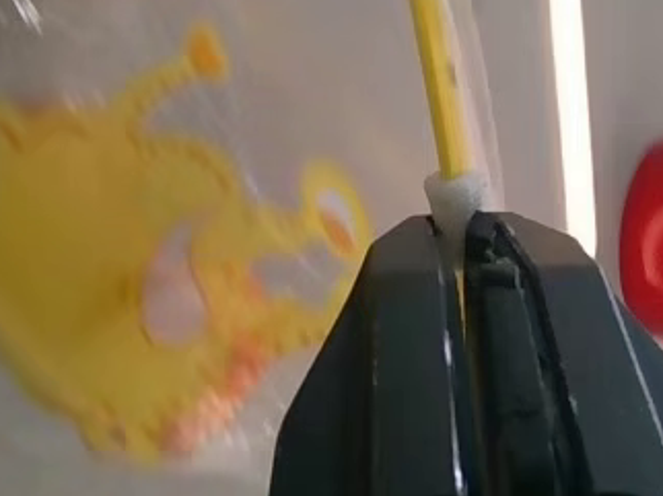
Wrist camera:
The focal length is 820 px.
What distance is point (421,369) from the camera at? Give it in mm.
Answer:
66 millimetres, roughly.
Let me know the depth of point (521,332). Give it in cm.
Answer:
The camera is 7.0 centimetres from point (521,332).
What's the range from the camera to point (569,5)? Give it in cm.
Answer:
Approximately 36.4 centimetres.
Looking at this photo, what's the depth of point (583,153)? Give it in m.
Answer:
Somewhere near 0.386 metres.
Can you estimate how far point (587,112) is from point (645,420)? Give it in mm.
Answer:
~346 millimetres
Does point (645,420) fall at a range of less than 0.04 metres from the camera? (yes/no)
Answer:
No.
